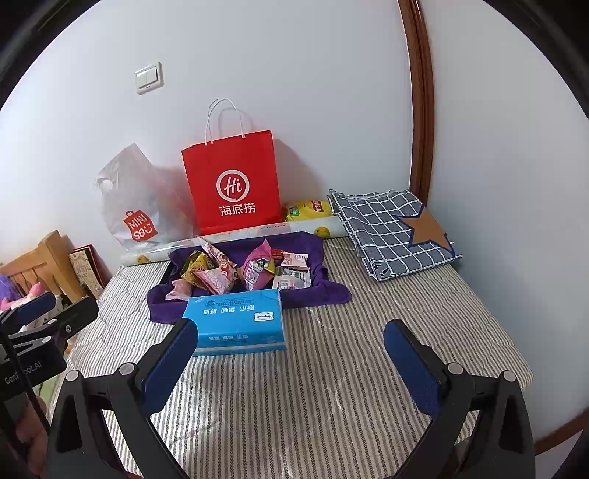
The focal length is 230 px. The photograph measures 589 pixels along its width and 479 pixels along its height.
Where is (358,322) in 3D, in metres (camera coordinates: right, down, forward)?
(0.110, 0.109, 0.350)

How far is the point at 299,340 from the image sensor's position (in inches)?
13.11

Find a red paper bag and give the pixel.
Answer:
(232,184)

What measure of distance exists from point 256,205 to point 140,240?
34.2cm

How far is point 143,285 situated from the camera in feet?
1.546

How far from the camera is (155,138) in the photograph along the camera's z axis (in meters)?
0.507

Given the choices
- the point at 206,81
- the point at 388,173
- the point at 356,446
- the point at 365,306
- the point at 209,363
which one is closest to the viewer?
the point at 356,446

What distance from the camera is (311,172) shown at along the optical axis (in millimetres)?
637

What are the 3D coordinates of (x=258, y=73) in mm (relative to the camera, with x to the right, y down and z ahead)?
(-86, -479, 449)

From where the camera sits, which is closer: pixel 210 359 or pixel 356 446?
pixel 356 446

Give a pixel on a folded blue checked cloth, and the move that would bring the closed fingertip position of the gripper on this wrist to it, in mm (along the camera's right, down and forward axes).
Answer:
(390, 228), offset (244, -104, 392)

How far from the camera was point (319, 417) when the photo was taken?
0.228 meters

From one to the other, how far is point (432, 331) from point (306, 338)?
21.1 cm

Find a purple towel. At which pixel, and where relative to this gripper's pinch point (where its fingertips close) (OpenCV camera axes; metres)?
(162, 308), offset (-0.235, 0.057, 0.229)

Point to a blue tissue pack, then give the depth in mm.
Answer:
(235, 320), 300 mm

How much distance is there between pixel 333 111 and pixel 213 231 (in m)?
0.475

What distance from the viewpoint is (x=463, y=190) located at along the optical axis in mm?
464

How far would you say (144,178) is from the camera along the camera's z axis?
451 mm

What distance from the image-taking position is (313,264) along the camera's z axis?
0.432 metres

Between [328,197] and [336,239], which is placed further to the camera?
[328,197]

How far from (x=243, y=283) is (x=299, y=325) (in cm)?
14.6

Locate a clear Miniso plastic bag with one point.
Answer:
[136,206]

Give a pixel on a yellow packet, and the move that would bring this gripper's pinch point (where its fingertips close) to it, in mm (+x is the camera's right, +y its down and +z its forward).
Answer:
(309, 210), offset (49, -165, 494)
